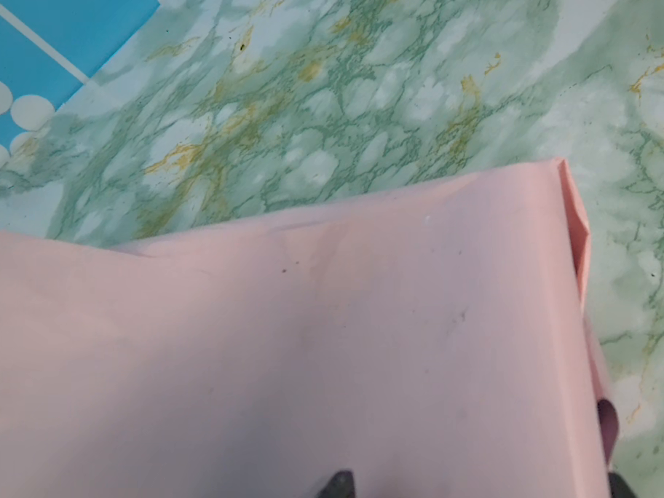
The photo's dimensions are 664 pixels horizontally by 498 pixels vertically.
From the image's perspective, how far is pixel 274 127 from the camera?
283 millimetres

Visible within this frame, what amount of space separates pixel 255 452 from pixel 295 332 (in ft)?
0.083

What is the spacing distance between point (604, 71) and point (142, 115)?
27.9 cm

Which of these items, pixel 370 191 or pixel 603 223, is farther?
pixel 370 191

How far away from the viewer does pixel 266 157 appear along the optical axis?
0.275 m

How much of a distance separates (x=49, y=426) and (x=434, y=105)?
18.0 centimetres

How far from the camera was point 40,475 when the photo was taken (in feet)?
0.443

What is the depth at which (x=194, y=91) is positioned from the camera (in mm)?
334

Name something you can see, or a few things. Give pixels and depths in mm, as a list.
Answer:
- paper [198,378]: 136 mm

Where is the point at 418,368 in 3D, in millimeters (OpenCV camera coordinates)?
(18, 22, 99)

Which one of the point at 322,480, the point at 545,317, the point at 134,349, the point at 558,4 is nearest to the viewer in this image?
the point at 545,317

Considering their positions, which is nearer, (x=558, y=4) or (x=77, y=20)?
(x=558, y=4)

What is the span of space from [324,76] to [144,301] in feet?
0.568

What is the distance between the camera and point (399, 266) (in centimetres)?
11.4

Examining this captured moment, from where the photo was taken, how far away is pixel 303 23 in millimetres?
313

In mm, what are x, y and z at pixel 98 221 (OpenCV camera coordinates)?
(-121, -16, 317)

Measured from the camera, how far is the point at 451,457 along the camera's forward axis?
3.42 inches

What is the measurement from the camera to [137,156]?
328 mm
